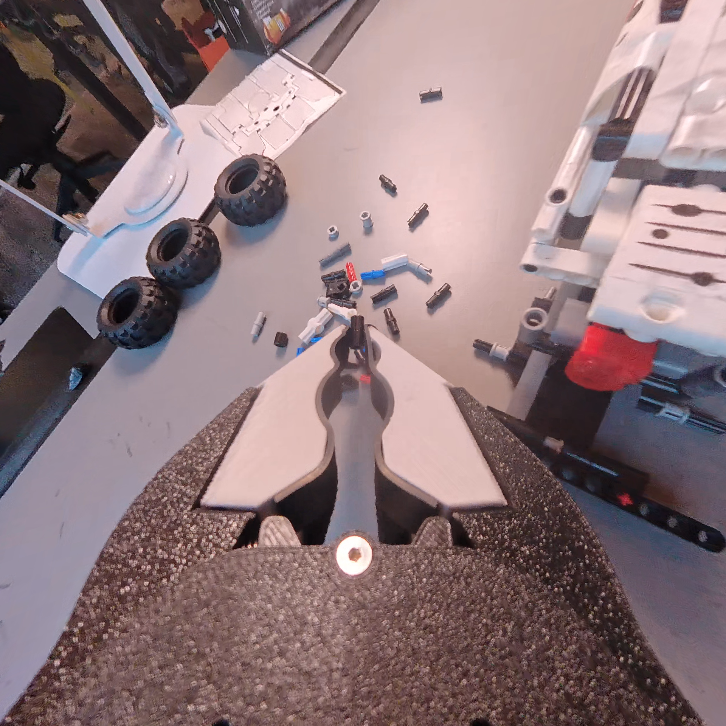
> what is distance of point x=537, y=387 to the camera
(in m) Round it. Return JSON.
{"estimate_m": 0.13}
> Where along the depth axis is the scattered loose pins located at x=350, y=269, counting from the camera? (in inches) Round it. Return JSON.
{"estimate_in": 8}
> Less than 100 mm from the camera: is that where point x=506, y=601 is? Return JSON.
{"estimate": true}
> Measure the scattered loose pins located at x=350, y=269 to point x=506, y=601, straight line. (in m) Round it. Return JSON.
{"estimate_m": 0.18}
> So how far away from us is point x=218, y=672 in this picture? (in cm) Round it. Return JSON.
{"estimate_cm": 4}
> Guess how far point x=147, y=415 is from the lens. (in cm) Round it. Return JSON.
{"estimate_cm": 21}
